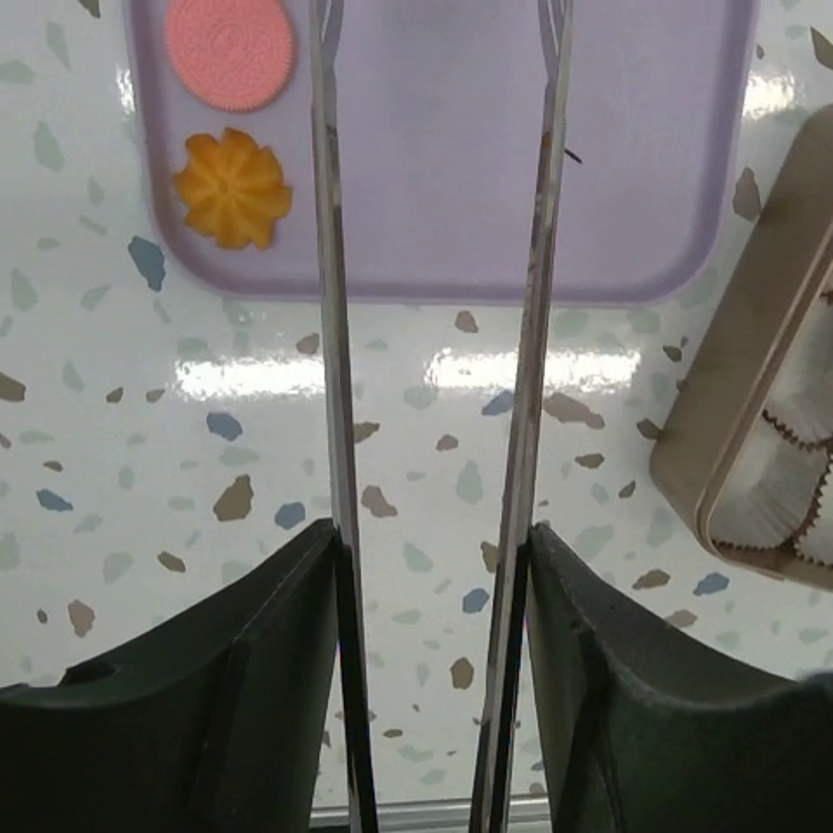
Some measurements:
1. Looking through the wrist camera, on which side of the gripper would you not find the pink round cookie: left or right?
right
2. With sorted(objs, key=lambda o: -o.x), would the pink round cookie appear after or before a detection at the image's centre column?
after
